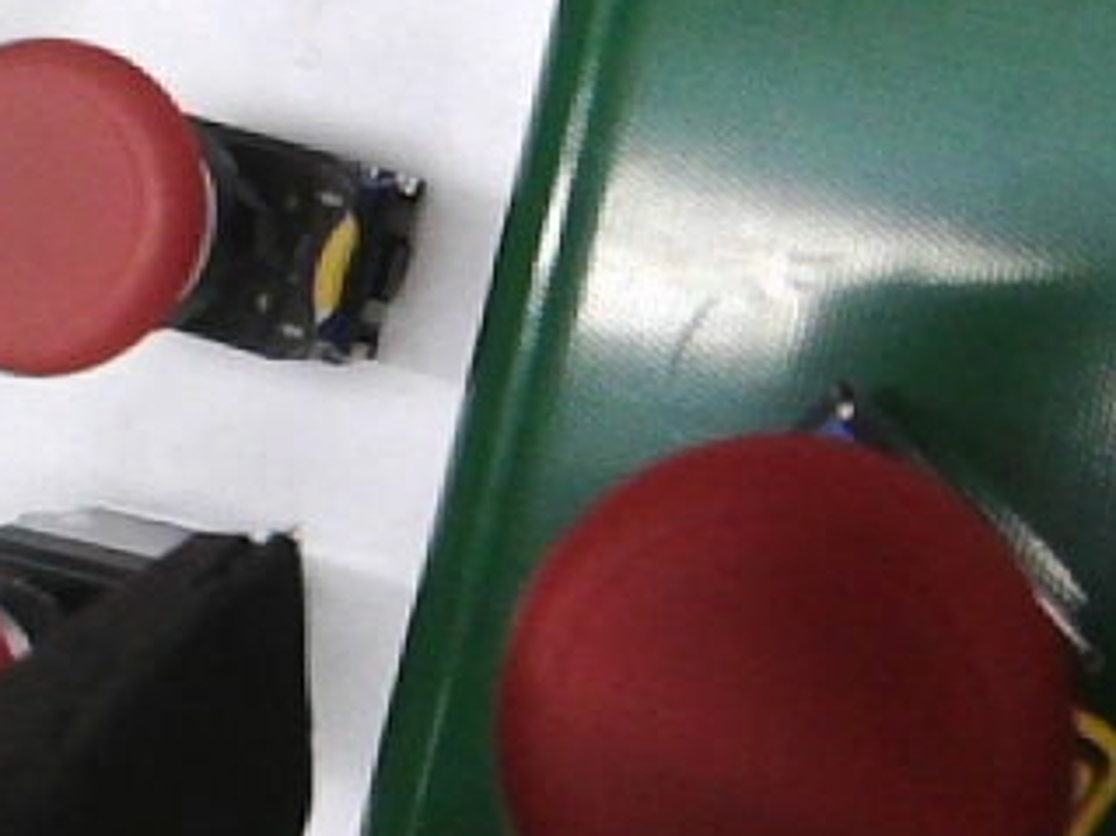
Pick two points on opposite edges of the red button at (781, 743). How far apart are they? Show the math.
Physical size ≈ 3.7 cm
Opposite edges: (498, 743), (1072, 743)
Size in pixels = 1072 - 498 = 574 px
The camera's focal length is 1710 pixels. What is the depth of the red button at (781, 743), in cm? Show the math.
Distance from the camera = focal length × physical size / size in pixels = 1710 × 3.7 / 574 = 11.0 cm
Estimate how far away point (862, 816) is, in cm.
10.7
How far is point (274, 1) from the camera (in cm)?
27.1
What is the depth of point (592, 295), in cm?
19.1
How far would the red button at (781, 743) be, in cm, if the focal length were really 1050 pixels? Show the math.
Distance from the camera = focal length × physical size / size in pixels = 1050 × 3.7 / 574 = 6.8 cm
